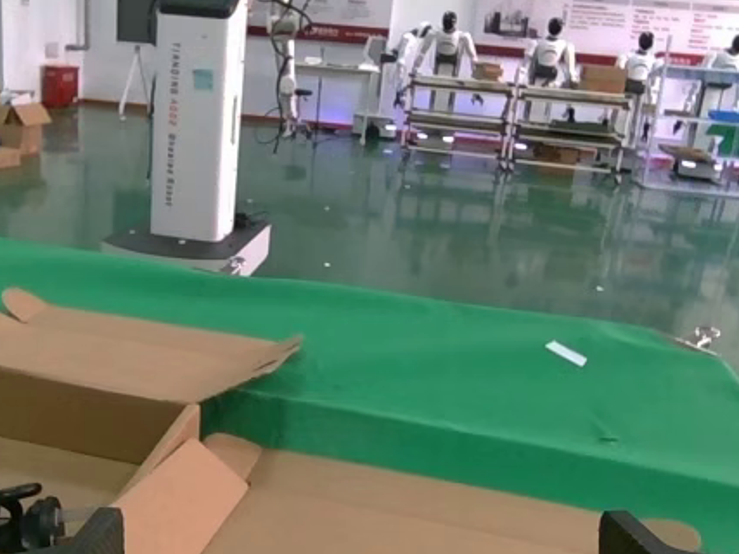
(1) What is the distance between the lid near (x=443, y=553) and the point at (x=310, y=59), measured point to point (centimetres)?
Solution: 626.8
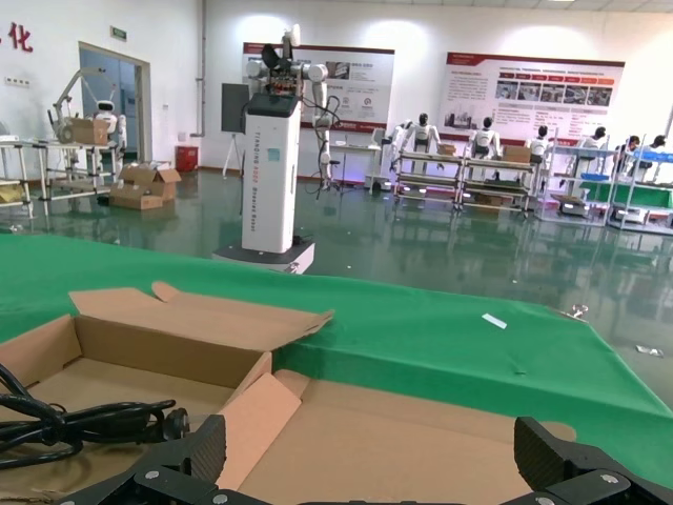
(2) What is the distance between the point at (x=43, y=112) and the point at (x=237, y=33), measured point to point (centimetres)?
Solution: 303.2
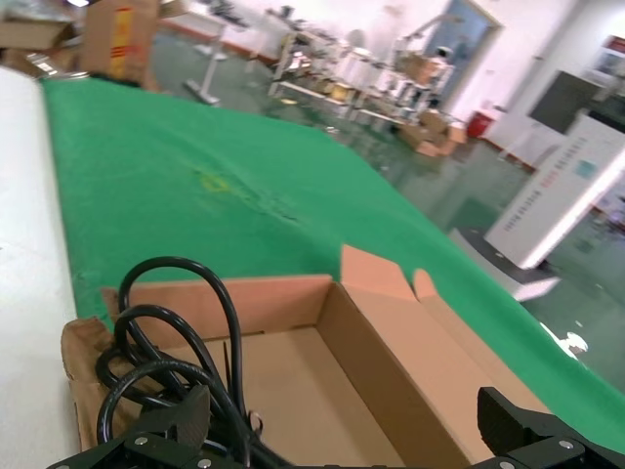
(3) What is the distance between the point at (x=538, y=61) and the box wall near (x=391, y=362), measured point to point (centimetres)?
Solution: 676.5
